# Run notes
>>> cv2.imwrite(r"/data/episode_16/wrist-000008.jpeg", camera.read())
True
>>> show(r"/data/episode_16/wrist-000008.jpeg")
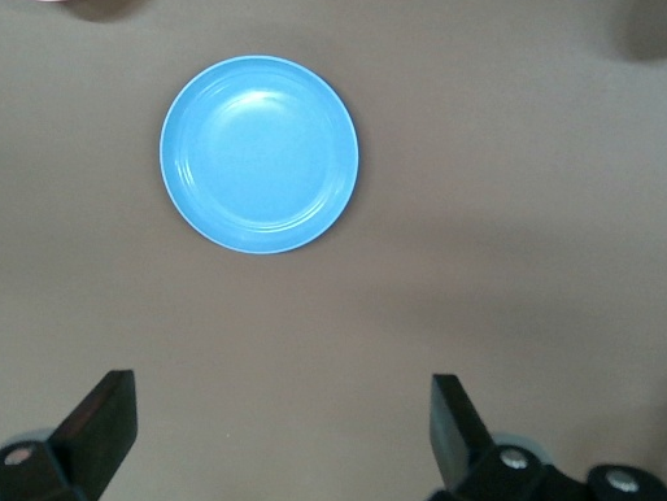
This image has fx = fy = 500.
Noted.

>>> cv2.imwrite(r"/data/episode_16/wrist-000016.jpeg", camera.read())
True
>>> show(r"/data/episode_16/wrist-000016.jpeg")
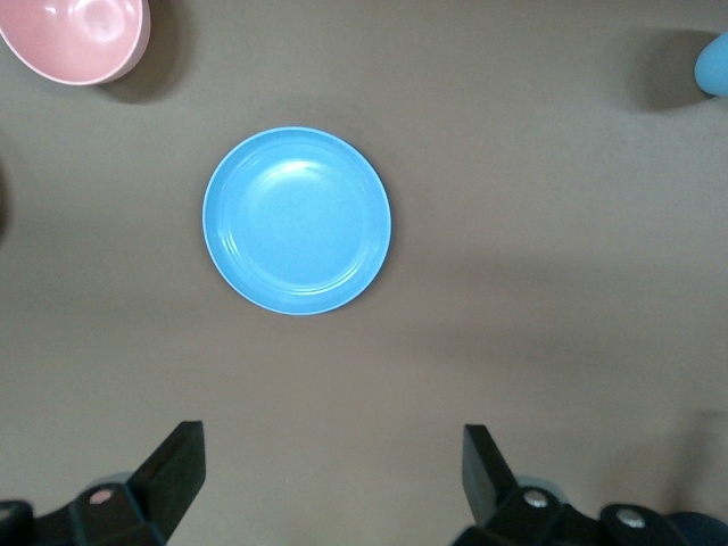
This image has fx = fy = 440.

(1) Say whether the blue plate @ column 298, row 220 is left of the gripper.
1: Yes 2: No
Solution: 1
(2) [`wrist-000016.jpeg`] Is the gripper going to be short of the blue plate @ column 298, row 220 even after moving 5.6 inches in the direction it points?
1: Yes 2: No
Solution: 1
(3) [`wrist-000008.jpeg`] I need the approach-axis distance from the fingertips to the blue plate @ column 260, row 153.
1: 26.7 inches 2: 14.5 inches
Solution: 2
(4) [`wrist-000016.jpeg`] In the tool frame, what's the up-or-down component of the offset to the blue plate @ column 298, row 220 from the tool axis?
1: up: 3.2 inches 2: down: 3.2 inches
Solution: 1
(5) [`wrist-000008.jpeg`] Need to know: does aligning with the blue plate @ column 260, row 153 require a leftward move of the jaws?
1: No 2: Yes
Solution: 2
